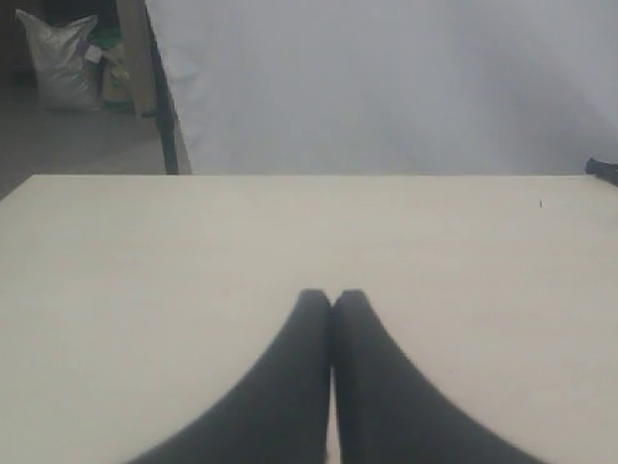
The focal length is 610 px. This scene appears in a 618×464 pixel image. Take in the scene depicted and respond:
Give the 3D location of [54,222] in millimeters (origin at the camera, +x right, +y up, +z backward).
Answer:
(-250, 10, -621)

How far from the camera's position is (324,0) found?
0.707 meters

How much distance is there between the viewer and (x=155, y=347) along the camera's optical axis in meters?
0.447

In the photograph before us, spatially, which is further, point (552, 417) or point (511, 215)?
point (511, 215)

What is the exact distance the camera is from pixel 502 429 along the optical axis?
1.190 ft

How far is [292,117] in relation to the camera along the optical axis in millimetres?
779

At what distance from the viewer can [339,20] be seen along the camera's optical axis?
28.04 inches

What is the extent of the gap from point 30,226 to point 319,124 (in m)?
0.349

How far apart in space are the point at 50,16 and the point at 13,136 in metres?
0.496

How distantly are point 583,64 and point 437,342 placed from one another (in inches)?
17.32

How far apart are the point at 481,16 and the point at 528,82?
97mm

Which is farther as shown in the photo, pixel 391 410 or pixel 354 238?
pixel 354 238

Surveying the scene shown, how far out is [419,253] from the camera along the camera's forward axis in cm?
53.4

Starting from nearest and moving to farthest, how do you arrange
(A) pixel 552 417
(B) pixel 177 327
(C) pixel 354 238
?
(A) pixel 552 417 → (B) pixel 177 327 → (C) pixel 354 238

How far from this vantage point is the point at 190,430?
70mm

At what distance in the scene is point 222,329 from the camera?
45.9 centimetres

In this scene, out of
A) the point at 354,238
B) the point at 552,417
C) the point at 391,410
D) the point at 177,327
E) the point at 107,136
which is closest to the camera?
the point at 391,410

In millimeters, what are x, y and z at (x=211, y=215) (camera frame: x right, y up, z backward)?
(-98, 17, -621)

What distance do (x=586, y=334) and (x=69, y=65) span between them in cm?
204.9

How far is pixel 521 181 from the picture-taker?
0.655 meters

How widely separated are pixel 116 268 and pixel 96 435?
18.6 cm

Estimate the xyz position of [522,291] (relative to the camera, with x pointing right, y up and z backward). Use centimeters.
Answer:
(16.7, -4.6, -47.8)

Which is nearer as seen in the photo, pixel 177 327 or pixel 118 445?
pixel 118 445
